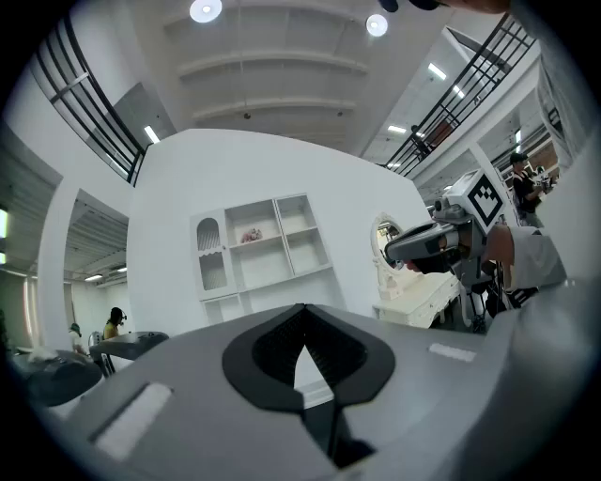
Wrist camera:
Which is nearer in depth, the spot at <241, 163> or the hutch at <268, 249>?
The closer one is the hutch at <268, 249>.
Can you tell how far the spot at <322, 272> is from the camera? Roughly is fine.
It's about 123 centimetres away.
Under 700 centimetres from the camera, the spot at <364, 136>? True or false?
True.
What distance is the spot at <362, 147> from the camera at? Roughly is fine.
Looks like 470 centimetres.
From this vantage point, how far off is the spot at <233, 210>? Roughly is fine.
I'd estimate 106 centimetres.
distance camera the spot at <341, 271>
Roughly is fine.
125 centimetres.
